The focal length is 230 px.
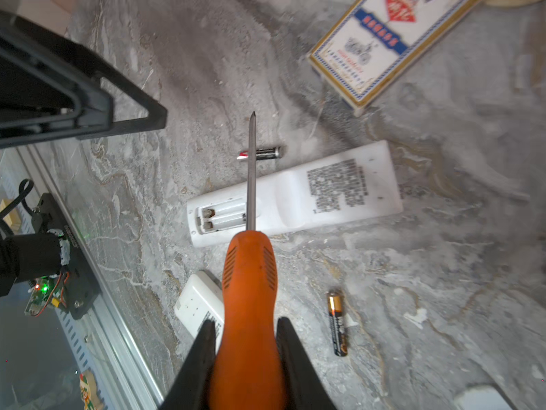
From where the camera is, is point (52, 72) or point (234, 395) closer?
point (234, 395)

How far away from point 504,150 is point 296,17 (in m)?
0.179

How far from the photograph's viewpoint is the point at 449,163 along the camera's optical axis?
172mm

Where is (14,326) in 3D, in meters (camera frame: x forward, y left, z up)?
(0.380, 0.502, -0.222)

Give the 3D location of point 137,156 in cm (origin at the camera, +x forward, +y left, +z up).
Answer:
(27.2, 17.5, 5.8)

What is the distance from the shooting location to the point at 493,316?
16.6 centimetres

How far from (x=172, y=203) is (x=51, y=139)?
16.4 cm

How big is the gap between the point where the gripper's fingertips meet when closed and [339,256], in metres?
0.121

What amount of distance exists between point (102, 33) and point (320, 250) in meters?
0.404

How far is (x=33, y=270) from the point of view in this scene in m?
0.268

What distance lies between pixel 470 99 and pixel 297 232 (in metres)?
0.143

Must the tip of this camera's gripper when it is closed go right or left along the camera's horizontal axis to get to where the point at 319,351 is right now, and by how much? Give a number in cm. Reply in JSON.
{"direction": "right", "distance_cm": 5.1}

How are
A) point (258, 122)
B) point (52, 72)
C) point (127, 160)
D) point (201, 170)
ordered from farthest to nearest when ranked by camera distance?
1. point (127, 160)
2. point (201, 170)
3. point (258, 122)
4. point (52, 72)

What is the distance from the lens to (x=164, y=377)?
0.839ft

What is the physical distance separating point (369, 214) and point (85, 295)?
0.373 meters

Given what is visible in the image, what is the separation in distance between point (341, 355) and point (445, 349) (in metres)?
0.067

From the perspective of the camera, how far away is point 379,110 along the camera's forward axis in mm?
186

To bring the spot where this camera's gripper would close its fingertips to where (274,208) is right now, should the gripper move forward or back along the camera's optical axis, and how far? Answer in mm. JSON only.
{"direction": "forward", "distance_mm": 98}

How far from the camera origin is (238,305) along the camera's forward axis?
7.8 cm

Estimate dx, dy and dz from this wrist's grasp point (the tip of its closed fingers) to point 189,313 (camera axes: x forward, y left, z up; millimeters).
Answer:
(130, 71, -53)

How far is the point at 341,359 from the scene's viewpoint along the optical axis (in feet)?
0.636

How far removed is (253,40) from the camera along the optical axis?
0.219 metres

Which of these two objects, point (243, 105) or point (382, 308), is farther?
point (243, 105)

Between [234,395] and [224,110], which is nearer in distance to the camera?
[234,395]

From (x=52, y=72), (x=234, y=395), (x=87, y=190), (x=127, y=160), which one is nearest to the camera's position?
(x=234, y=395)

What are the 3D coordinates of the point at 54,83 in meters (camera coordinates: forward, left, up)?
(0.085, 0.093, 0.049)

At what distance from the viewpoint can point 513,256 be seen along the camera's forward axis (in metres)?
0.163
